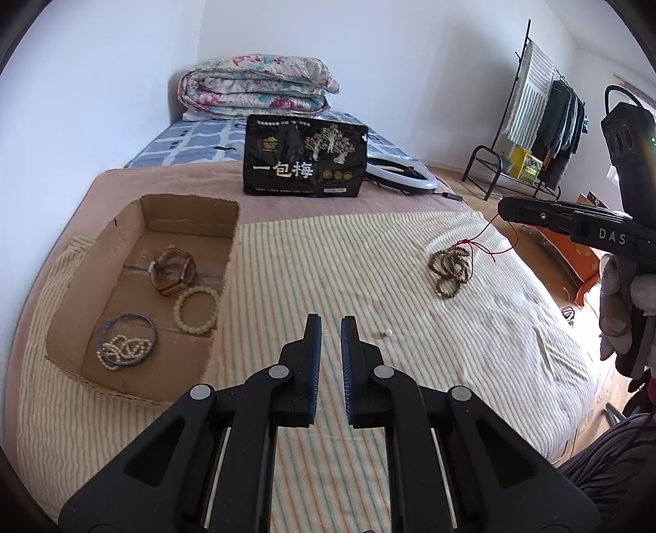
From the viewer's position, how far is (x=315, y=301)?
11.48 inches

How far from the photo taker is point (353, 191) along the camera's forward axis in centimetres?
50.2

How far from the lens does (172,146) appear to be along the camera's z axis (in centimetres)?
66.1

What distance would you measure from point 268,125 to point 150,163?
15.83 inches

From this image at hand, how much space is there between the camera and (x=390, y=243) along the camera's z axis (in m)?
0.405

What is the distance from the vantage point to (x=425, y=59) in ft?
4.303

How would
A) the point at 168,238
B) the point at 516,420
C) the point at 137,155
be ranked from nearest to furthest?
the point at 516,420 → the point at 168,238 → the point at 137,155

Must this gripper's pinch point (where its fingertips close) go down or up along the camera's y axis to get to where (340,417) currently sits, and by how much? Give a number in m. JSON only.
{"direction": "down", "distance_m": 0.110}

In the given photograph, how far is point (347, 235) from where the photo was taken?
40.1 cm

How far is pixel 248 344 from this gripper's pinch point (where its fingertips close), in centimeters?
14.2

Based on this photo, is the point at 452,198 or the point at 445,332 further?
the point at 452,198

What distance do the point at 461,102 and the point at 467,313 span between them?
207.6cm

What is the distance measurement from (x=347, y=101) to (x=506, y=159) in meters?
1.401

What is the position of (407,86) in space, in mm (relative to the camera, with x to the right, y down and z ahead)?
(575, -1251, 1457)

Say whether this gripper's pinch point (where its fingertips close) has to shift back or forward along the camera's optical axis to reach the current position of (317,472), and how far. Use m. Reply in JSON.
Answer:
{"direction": "forward", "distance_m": 0.024}

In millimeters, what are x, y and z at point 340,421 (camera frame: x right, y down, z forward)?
(10, 147, 194)

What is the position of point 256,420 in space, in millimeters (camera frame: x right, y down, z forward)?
(-18, 40, 52)

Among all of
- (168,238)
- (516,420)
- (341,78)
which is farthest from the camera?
(341,78)

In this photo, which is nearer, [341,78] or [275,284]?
[275,284]

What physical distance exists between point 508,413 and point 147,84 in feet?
3.953

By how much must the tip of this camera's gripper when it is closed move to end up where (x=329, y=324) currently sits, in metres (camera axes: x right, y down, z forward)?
(0.002, 0.038, 0.142)

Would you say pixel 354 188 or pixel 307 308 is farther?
pixel 354 188

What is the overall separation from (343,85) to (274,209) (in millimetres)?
1443

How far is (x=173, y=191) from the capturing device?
0.419 m

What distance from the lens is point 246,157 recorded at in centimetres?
40.4

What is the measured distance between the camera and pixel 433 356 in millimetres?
260

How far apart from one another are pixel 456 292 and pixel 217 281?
0.329 metres
